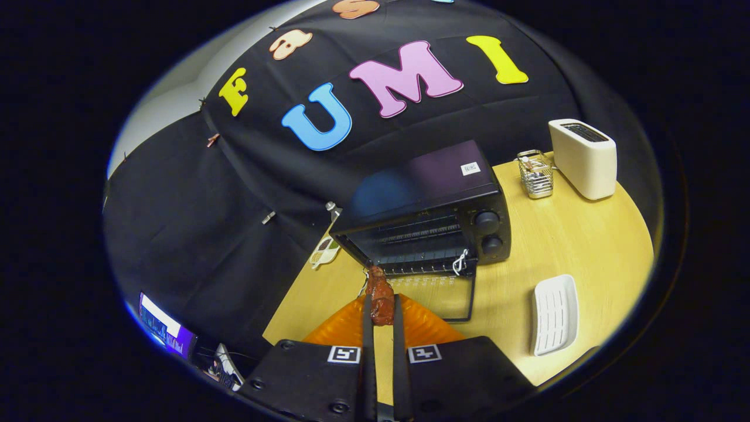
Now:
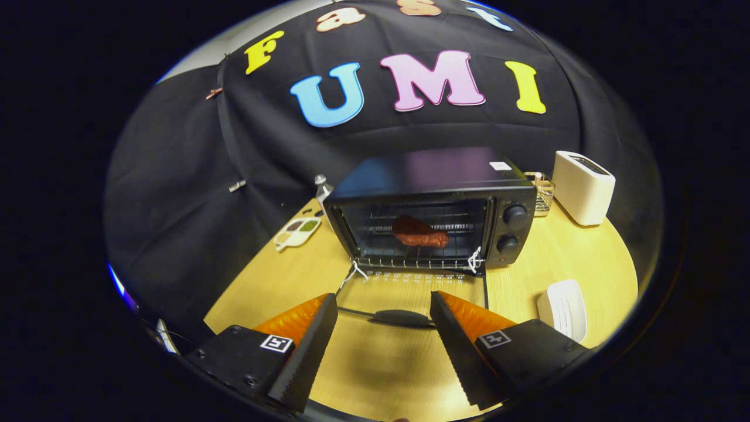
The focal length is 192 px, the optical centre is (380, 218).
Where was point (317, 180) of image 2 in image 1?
[328, 207]
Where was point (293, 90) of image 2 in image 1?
[284, 123]
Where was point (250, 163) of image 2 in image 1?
[273, 195]
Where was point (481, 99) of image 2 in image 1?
[459, 85]
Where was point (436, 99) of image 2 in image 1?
[416, 97]
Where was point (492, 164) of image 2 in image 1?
[463, 168]
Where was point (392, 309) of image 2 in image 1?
hidden
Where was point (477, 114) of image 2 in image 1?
[461, 100]
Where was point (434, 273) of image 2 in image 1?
[438, 275]
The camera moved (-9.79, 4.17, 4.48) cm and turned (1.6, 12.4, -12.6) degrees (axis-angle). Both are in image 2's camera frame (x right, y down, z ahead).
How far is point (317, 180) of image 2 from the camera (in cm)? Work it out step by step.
In image 1: (328, 207)
Lens distortion: too large to triangulate
Depth by eye ~ 46.2 cm
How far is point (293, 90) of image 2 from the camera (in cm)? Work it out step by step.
In image 1: (284, 123)
Lens distortion: too large to triangulate
Depth by eye ~ 59.2 cm
